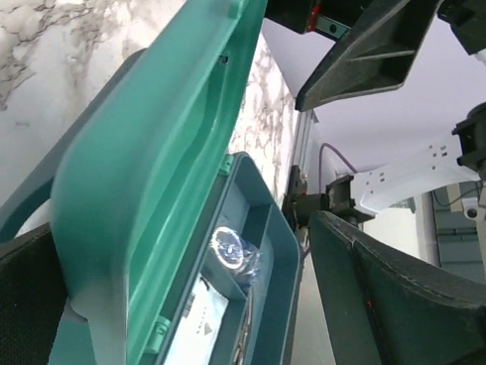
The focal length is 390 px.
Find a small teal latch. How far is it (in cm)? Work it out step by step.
Location: (161, 327)
Edges: (151, 353), (164, 319)
Apparent size = √((164 - 151)² + (353 - 319)²) = 36 px
Real size ≈ 1.9 cm
Distance from the camera = focal length × real size / apparent size = 390 × 1.9 / 36 = 20.6 cm
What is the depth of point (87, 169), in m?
0.091
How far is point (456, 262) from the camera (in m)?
2.361
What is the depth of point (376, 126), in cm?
94.5
